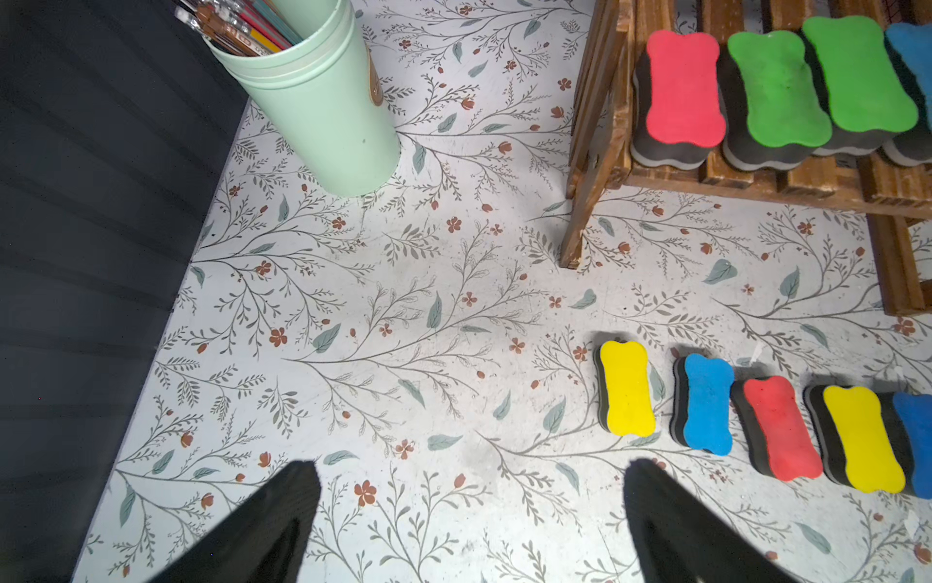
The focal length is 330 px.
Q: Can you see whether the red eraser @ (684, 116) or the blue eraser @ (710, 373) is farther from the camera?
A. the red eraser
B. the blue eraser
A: B.
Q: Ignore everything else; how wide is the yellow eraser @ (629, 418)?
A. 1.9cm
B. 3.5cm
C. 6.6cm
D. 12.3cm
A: B.
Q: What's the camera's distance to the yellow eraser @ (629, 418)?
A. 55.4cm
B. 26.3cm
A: B.
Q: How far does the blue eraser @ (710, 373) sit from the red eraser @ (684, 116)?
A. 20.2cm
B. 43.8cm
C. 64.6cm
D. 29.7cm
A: A.
